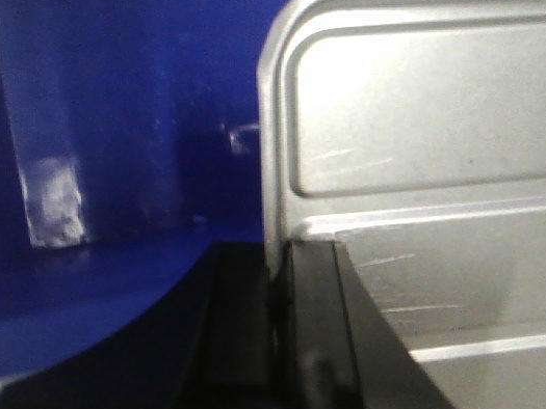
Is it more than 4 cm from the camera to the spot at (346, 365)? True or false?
True.
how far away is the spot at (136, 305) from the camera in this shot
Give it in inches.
Somewhere near 6.7 in.
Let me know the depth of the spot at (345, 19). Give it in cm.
It's about 11.1 cm away.
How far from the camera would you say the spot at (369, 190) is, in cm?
It's about 12.3 cm away.
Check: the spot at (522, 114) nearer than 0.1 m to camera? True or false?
False.
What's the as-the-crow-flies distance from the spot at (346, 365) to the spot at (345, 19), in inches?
2.9 in
